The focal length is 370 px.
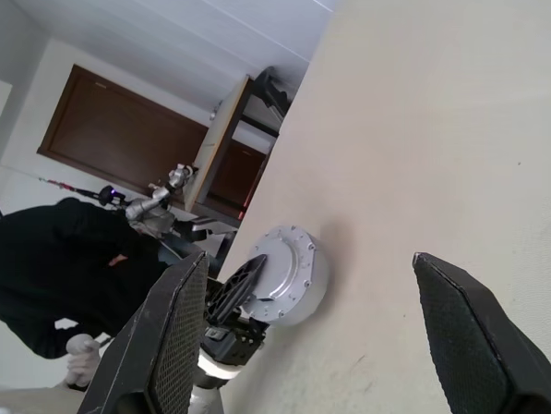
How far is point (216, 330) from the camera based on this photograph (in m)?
0.325

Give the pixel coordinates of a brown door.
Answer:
[110, 137]

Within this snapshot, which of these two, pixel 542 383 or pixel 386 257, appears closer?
pixel 542 383

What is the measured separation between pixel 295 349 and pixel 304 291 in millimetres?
71

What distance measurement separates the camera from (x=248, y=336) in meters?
0.331

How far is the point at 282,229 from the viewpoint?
13.84 inches

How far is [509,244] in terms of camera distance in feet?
0.603

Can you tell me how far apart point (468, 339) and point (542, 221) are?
13.5 centimetres

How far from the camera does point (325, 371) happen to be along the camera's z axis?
279 mm

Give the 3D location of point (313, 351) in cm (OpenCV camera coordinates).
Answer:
(3.2, 12.1, 30.2)

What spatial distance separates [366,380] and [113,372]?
214 millimetres

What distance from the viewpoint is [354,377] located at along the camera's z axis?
24.8cm

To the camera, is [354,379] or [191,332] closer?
[191,332]

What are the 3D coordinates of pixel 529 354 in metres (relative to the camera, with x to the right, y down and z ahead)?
(0.046, 0.027, 0.065)

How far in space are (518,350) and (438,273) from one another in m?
0.026

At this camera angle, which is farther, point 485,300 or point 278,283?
point 278,283

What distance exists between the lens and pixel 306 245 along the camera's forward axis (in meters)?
0.318

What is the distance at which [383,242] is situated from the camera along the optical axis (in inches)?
10.93
